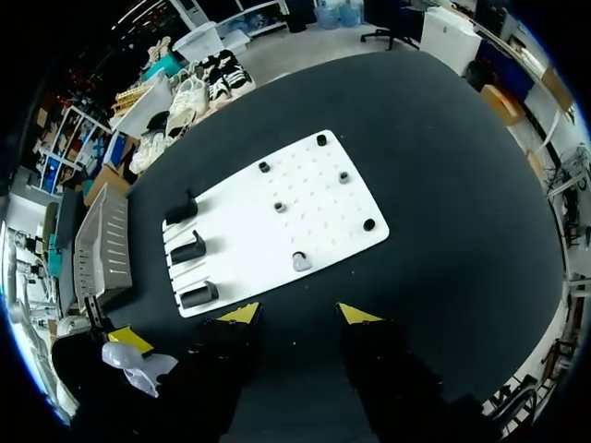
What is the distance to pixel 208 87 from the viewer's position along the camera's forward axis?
63.2cm

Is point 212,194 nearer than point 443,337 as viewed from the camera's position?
No

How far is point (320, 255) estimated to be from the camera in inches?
8.09

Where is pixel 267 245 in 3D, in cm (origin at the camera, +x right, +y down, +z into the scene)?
(-3.7, 1.6, 22.0)

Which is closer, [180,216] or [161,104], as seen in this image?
[180,216]

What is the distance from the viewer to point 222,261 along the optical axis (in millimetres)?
229

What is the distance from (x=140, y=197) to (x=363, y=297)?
0.458 metres

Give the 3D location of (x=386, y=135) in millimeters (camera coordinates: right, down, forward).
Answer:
(118, -131, 223)

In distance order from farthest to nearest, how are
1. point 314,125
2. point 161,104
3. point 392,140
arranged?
point 161,104 → point 314,125 → point 392,140

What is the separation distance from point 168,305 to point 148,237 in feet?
0.444

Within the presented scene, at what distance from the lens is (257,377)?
199mm

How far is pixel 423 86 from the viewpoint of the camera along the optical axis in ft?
0.738

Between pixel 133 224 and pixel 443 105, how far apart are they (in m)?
0.646

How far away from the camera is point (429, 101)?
0.217 meters

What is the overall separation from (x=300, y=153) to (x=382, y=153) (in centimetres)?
10.6

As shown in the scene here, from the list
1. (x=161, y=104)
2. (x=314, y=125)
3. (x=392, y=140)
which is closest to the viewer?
(x=392, y=140)

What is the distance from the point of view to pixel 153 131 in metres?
0.649

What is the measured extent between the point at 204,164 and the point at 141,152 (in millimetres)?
763

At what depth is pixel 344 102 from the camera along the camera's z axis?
0.247 meters

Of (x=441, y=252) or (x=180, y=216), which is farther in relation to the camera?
(x=180, y=216)

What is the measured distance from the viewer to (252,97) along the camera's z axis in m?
0.294

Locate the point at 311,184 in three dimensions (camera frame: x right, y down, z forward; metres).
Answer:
(0.014, -0.056, 0.222)

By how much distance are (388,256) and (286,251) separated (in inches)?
4.43
